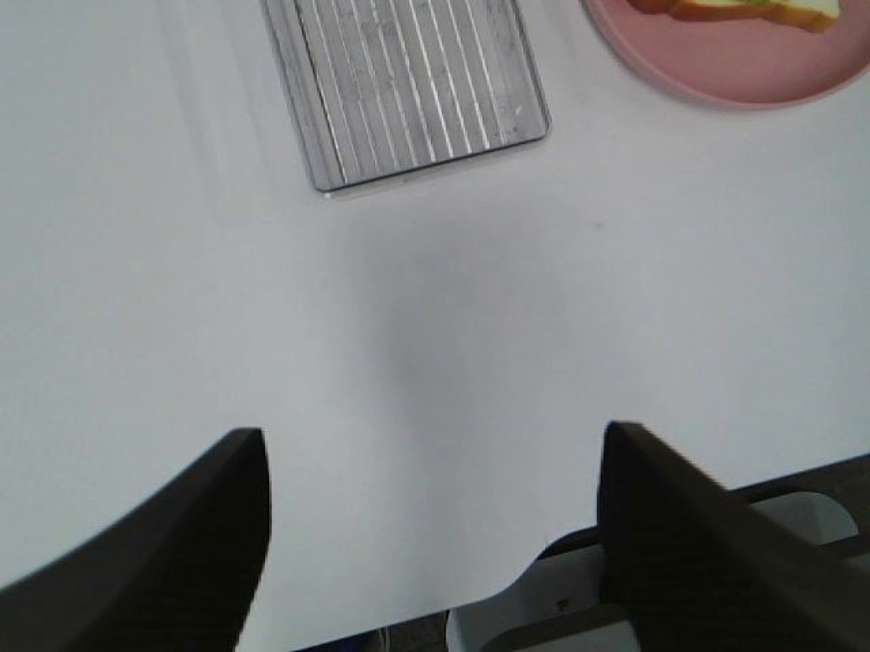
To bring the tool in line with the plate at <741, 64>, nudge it right.
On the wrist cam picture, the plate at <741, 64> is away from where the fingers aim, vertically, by 0.058 m up.
